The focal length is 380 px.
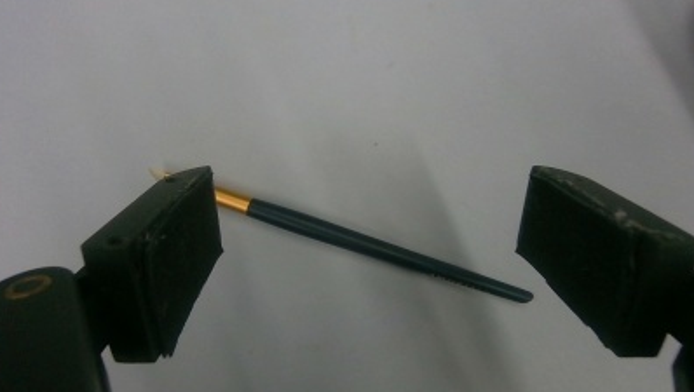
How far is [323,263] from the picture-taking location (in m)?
0.14

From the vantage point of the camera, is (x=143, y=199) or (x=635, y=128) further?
(x=635, y=128)

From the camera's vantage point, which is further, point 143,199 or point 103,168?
point 103,168

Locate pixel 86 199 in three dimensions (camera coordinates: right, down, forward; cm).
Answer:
(-10.5, 0.1, 15.1)

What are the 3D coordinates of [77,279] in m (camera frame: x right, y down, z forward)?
(-0.046, 0.014, 0.063)

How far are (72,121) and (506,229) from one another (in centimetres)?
17.9

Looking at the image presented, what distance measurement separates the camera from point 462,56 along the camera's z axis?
5.88 inches

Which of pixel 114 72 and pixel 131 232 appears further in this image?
pixel 114 72

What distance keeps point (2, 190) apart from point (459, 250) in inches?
7.27

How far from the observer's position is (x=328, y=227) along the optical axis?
14.4 centimetres

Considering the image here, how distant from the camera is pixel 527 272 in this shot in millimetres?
142

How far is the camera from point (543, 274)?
0.09 meters

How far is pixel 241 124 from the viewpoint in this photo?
0.15 meters

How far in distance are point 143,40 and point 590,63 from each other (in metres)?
0.18

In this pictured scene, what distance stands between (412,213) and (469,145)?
0.113 ft

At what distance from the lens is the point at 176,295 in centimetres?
7.6

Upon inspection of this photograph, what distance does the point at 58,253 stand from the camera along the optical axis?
0.15 metres
